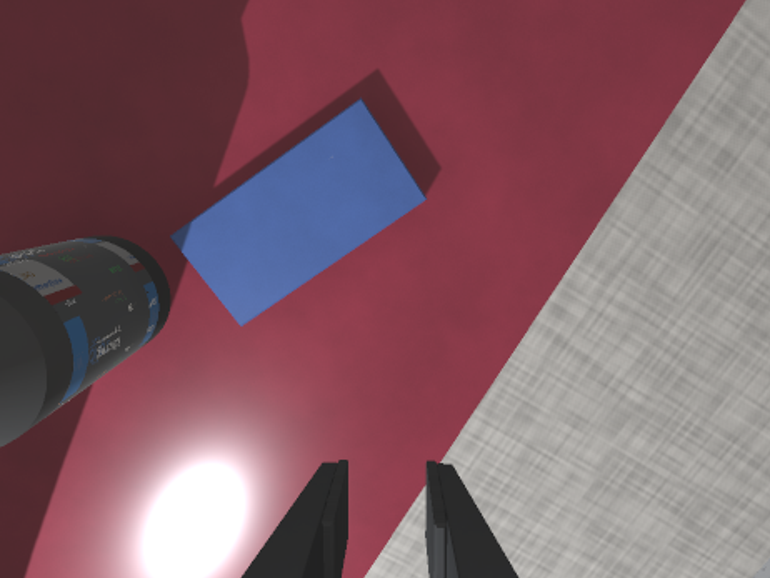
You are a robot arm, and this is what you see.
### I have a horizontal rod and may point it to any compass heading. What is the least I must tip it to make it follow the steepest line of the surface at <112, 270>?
Roughly 90 degrees.

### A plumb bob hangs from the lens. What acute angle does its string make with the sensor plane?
Roughly 77 degrees.

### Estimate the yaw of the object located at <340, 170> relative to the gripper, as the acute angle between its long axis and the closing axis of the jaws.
Roughly 34 degrees.

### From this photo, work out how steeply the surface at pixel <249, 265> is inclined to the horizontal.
Roughly 0 degrees.

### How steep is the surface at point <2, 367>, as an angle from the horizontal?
Roughly 58 degrees.

